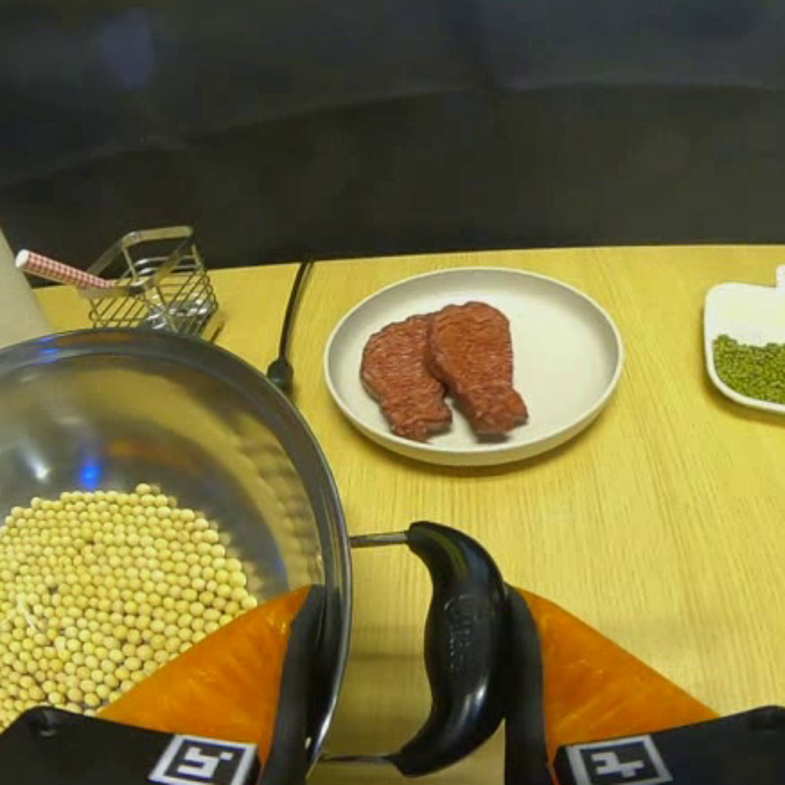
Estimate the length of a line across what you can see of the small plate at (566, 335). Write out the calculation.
Real span ≈ 20.5 cm
Edges: (326, 367), (620, 367)
Span in pixels = 620 - 326 = 294 px
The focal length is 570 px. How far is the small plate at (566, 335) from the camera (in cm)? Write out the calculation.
Depth = focal length × real span / span in pixels = 570 × 20.5 / 294 = 39.7 cm
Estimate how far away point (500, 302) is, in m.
0.473
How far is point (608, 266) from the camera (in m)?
0.529
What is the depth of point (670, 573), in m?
0.263
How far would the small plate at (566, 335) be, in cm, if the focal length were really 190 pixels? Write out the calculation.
Depth = focal length × real span / span in pixels = 190 × 20.5 / 294 = 13.2 cm
